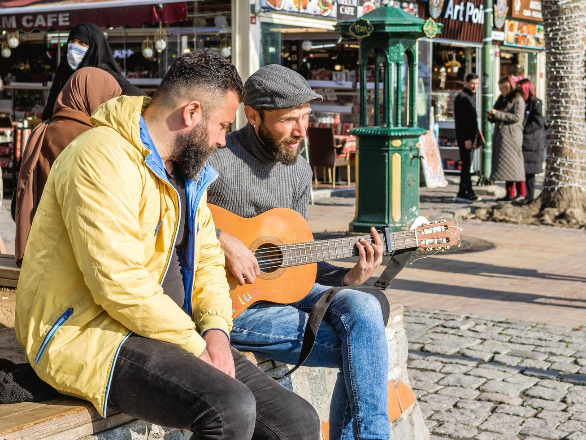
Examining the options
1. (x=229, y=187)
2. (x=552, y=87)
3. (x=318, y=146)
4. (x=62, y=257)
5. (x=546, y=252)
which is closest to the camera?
(x=62, y=257)

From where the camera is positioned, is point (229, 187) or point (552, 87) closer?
point (229, 187)

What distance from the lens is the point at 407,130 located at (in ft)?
30.1

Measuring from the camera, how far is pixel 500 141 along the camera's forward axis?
12805 mm

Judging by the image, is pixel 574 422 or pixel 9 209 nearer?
pixel 574 422

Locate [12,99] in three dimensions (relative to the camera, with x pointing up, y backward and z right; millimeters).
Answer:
(2425, -16673, -5624)

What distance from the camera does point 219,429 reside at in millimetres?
2530

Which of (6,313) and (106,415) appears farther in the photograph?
(6,313)

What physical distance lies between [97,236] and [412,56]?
7462mm

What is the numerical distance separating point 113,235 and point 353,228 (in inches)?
272

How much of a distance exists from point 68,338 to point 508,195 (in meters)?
11.5

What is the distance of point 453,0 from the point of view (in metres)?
17.2

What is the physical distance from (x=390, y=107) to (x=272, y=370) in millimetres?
6137

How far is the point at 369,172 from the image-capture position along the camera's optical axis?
9.26 metres

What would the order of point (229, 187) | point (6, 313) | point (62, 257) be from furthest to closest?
point (6, 313), point (229, 187), point (62, 257)

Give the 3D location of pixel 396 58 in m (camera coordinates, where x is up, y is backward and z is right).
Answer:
(1.80, -9.33, 1.15)

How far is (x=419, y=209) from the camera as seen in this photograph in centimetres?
1206

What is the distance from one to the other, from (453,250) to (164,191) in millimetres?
6782

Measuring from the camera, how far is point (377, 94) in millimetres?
9486

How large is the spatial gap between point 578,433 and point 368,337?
1544 millimetres

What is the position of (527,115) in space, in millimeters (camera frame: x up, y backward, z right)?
(1649, -13221, 3685)

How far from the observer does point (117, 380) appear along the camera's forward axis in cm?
260

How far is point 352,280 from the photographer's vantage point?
3.75 m
